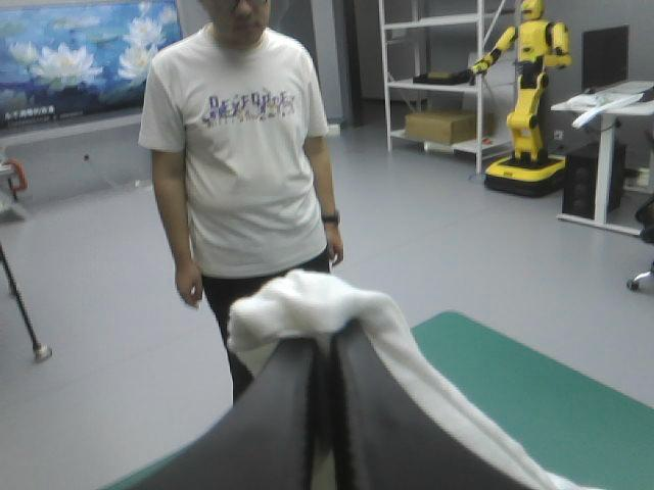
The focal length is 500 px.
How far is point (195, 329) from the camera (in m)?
2.695
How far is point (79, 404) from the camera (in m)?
2.217
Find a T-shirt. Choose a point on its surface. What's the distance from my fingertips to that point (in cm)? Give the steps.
Where the fingertips would meet: at (329, 352), depth ≈ 12.0 cm
T-shirt: at (239, 111), depth ≈ 118.2 cm
Forward = object depth − fingertip depth = 118.2 − 12.0 = 106.2 cm
Right of the fingertips ≈ -19.6 cm
Down from the fingertips ≈ -28.5 cm
Straight-line distance = √(forward² + right² + down²) = √(106.2² + (-19.6)² + (-28.5)²) = 111.7 cm
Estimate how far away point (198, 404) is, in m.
2.141
